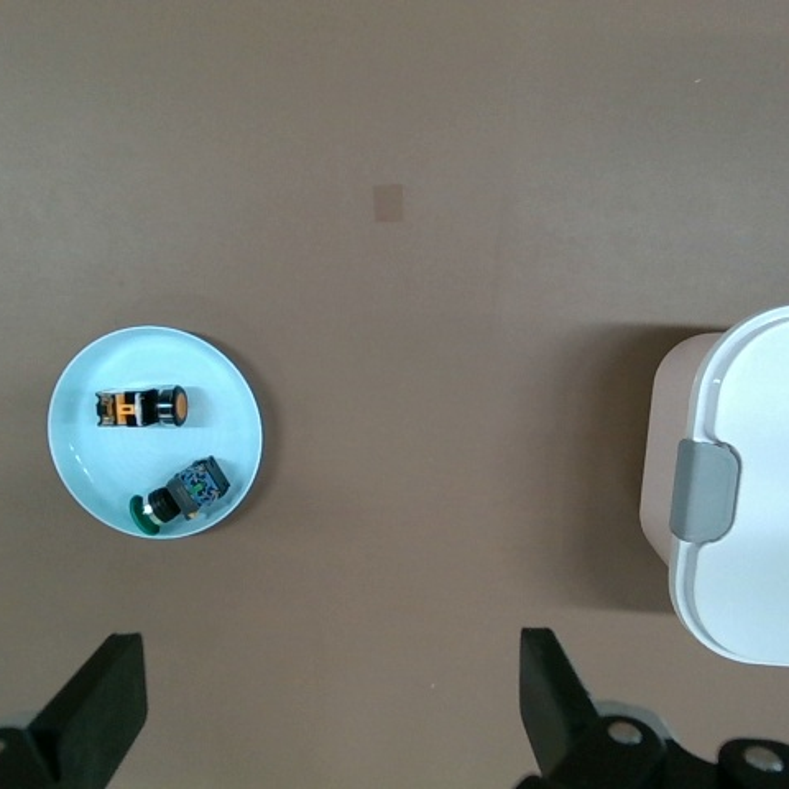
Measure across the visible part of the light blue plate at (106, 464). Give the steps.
Actual size ≈ 18.5 cm
Opposite edges: (48, 433), (262, 433)
Apparent size = 262 − 48 = 214 px
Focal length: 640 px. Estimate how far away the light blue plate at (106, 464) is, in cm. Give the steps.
Depth = focal length × actual size / apparent size = 640 × 18.5 / 214 = 55.3 cm
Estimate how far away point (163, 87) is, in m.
0.516
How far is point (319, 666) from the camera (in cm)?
58.7
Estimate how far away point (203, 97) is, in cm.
51.6
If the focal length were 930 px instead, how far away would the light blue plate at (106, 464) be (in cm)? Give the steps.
Depth = focal length × actual size / apparent size = 930 × 18.5 / 214 = 80.4 cm
